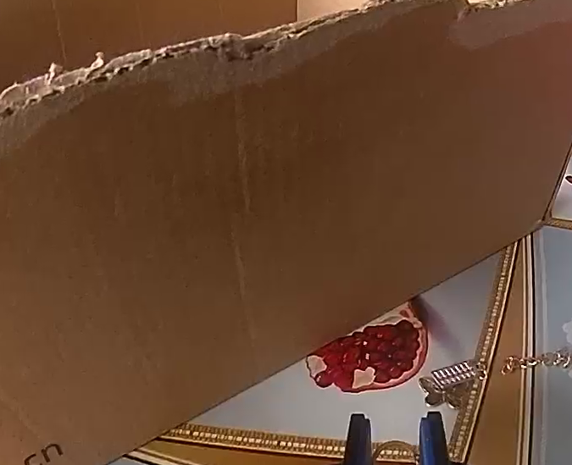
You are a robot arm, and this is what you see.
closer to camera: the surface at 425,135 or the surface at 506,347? surface at 425,135
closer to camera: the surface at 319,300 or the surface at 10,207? surface at 10,207
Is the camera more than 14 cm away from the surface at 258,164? No.
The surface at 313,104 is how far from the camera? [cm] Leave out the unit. 10.4
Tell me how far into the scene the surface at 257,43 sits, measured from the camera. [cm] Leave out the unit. 8.9
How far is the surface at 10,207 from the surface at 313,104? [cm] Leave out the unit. 6.1
